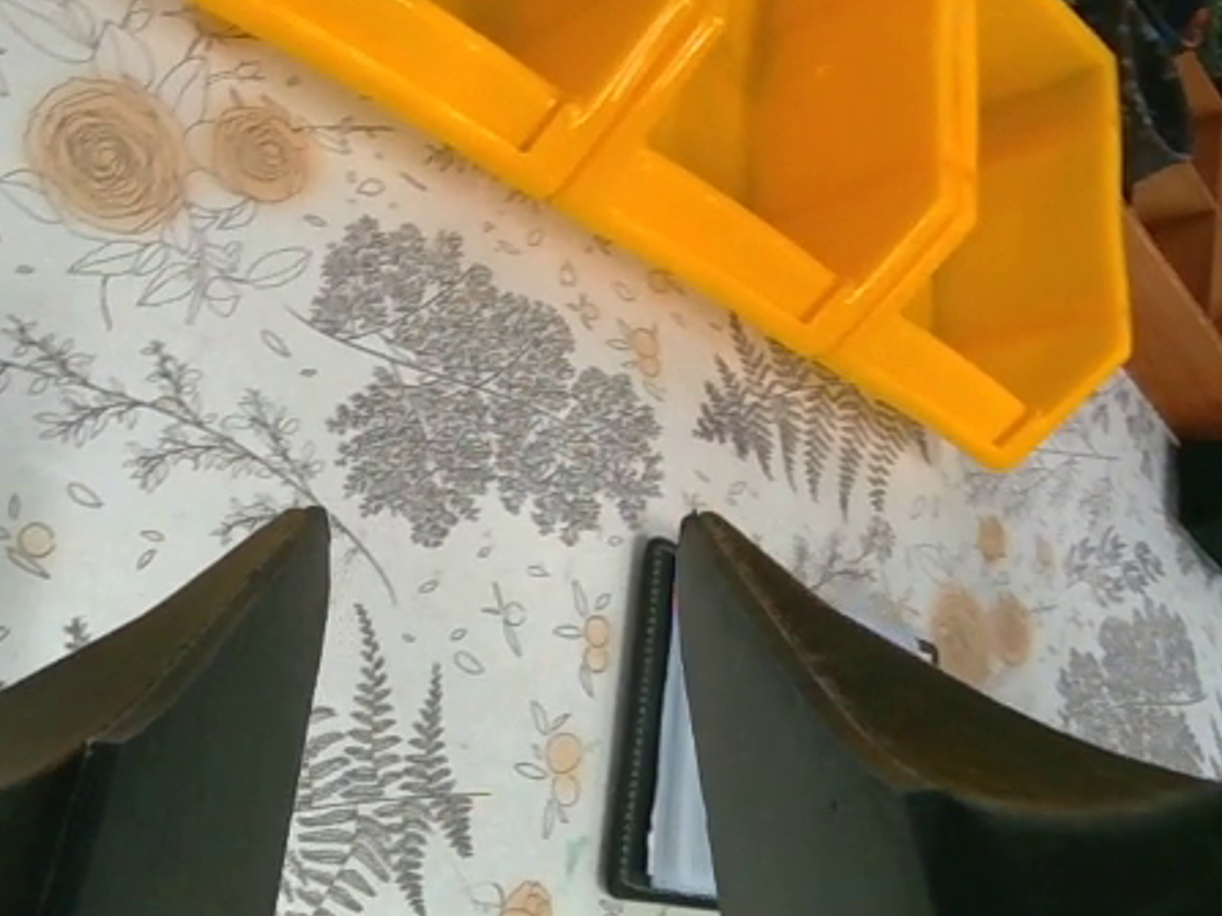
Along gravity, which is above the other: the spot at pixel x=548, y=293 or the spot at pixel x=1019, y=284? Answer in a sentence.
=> The spot at pixel x=1019, y=284 is higher.
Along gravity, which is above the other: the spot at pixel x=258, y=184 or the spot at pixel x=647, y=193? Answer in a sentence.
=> The spot at pixel x=647, y=193 is higher.
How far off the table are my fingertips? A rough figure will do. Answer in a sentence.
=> The drop is 15 cm.
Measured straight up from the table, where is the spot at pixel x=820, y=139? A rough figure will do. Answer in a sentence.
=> It's 3 cm up.
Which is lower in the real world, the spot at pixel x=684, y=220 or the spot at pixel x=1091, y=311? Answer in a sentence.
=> It's the spot at pixel x=684, y=220.
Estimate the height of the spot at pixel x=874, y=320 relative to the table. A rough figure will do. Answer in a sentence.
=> Its height is 5 cm.
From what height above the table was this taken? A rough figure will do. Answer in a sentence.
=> It's 26 cm up.
